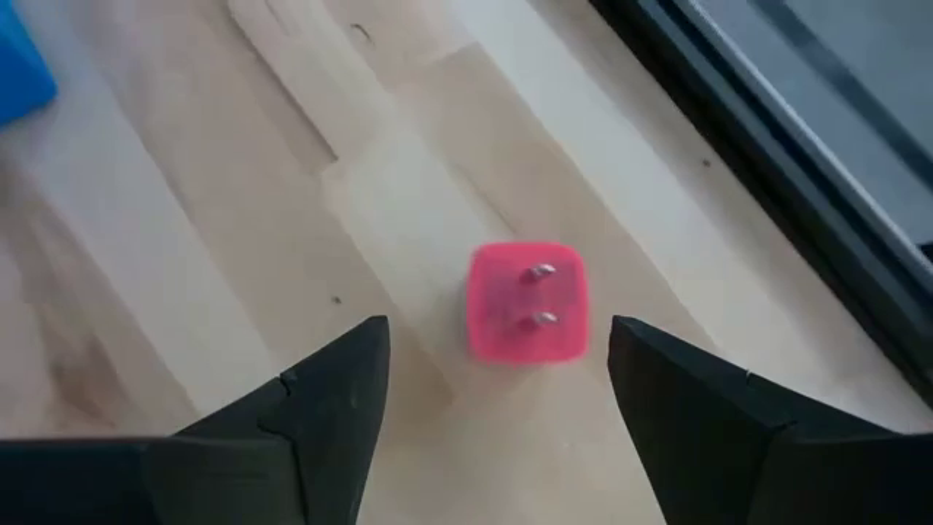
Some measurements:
**Based on this wrist cam shot, is the blue bin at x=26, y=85 left of where the TCP is now? Reply YES or NO.**
YES

**How far ahead of the fingertips is the blue bin, measured along the gripper's pointing direction?**
3.0 inches

